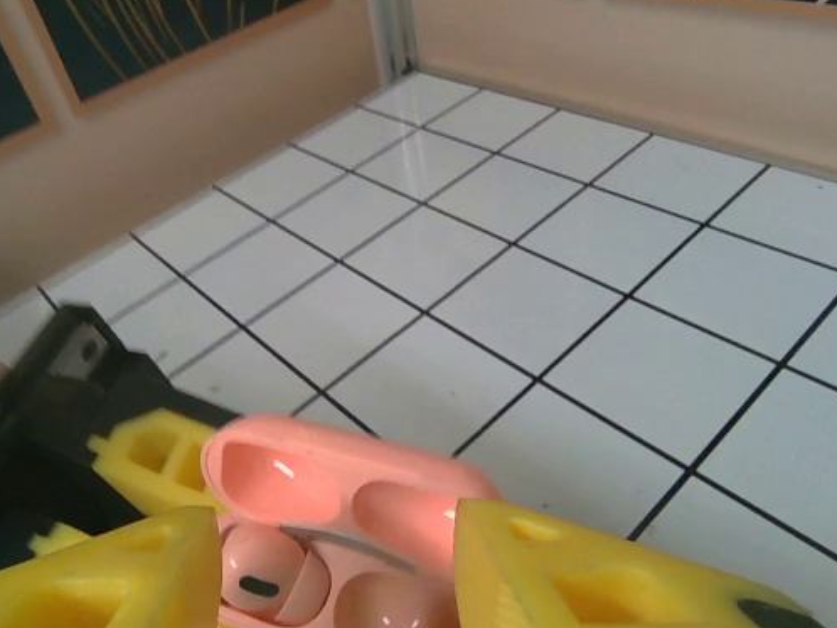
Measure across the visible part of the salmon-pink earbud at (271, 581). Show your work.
Physical size ≈ 1.4 cm
Edges: (260, 616), (286, 534)
Size in the image = √((286 - 260)² + (616 - 534)²) = 86 px
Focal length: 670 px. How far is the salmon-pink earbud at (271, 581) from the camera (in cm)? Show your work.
Distance from the camera = focal length · physical size / size in the image = 670 · 1.4 / 86 = 10.9 cm
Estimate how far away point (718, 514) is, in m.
0.337
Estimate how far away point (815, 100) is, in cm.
52.6
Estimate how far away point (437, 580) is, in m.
0.119
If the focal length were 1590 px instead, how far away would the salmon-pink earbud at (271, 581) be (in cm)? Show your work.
Distance from the camera = focal length · physical size / size in the image = 1590 · 1.4 / 86 = 25.9 cm
